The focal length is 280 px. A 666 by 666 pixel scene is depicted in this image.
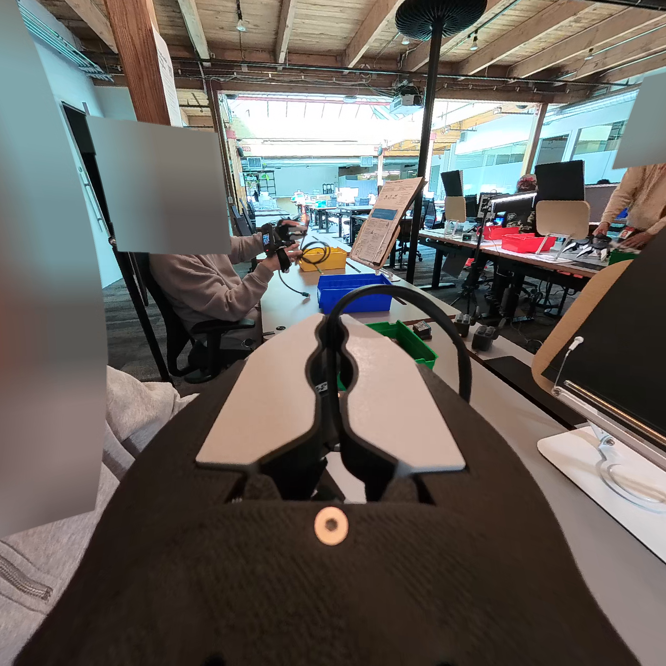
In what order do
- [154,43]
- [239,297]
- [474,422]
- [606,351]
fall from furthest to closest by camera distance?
[154,43]
[239,297]
[606,351]
[474,422]

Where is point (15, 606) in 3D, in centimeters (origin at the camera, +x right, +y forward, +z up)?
(-24.6, 21.6, -21.2)

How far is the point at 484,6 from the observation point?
4.103 ft

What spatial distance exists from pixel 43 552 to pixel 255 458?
0.340m

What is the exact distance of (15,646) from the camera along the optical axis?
0.207 metres

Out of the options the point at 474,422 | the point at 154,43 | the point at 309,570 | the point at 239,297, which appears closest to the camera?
the point at 309,570

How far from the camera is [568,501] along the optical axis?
16.90 inches

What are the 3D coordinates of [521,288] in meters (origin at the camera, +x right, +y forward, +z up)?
(1.590, 2.357, 0.379)

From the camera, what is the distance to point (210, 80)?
4847mm

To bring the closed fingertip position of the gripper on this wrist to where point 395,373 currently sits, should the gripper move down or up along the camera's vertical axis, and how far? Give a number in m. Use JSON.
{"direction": "down", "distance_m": 0.020}

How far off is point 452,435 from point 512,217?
3195 millimetres

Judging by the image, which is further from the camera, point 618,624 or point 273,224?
point 273,224

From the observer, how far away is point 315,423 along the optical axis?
75mm

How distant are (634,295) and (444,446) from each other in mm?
532

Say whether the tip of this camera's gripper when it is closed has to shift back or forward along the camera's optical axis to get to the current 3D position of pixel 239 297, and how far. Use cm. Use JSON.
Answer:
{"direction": "forward", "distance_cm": 94.4}

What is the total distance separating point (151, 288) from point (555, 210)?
7.549ft

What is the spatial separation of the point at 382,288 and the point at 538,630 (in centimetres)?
10.2

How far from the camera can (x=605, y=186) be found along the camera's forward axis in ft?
7.450

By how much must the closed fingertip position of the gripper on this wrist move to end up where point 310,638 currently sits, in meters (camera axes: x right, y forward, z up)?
(-0.003, -0.107, -0.049)

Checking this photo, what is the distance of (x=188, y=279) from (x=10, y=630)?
96.3 centimetres

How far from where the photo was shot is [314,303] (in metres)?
1.208

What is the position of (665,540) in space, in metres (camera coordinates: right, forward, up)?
(0.446, 0.375, -0.278)

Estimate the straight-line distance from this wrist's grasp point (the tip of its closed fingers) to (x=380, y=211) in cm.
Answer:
147.6

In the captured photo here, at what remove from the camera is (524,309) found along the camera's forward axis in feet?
9.376

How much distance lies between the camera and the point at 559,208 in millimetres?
1740

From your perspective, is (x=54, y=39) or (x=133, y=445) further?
(x=54, y=39)
